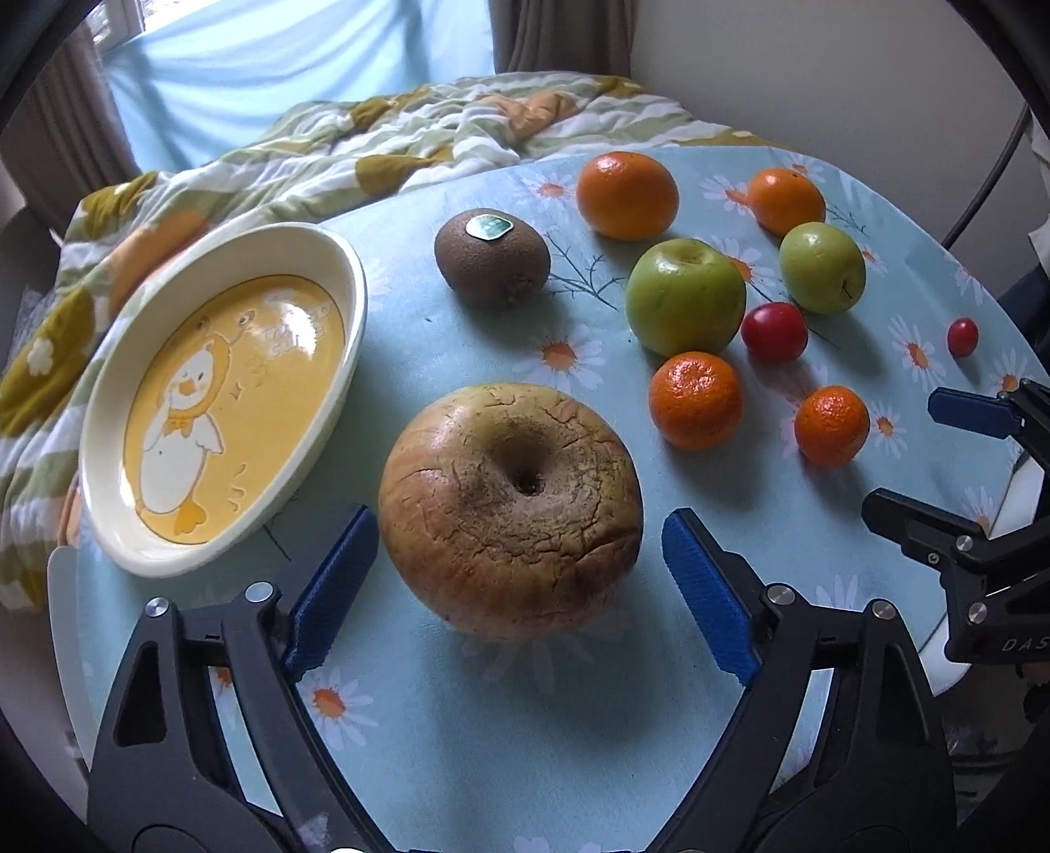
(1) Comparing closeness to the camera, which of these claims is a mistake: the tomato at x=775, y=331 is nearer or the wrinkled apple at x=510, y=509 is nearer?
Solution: the tomato is nearer
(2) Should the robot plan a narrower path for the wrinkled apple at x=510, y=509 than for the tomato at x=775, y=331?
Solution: no
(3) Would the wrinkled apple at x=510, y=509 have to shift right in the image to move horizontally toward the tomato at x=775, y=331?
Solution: yes
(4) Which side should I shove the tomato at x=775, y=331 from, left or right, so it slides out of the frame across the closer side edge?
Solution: left
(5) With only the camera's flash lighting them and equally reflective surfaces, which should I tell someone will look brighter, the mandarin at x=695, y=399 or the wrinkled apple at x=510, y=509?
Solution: the wrinkled apple
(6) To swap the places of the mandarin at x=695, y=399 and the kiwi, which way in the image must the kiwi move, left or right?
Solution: right
